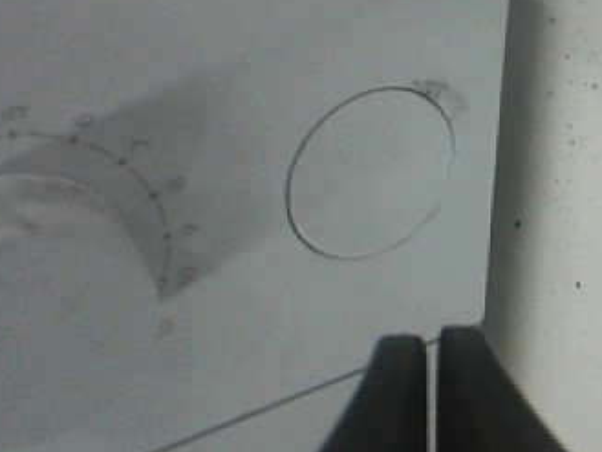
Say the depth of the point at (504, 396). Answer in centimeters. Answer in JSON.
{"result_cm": 10.3}
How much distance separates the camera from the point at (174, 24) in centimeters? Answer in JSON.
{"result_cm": 13.5}
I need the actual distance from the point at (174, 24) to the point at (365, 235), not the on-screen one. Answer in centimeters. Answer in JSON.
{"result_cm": 5.4}
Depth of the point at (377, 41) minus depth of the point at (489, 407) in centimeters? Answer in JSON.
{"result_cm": 5.3}
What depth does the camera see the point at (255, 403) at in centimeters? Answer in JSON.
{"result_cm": 18.0}
